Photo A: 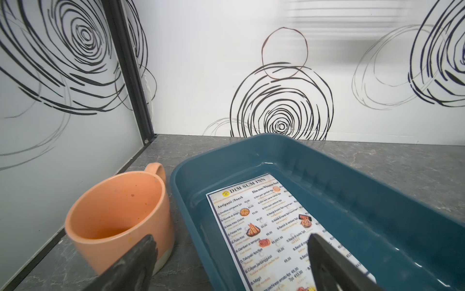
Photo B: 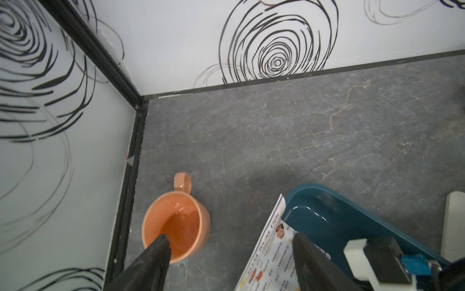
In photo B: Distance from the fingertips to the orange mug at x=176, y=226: 25.1 cm.
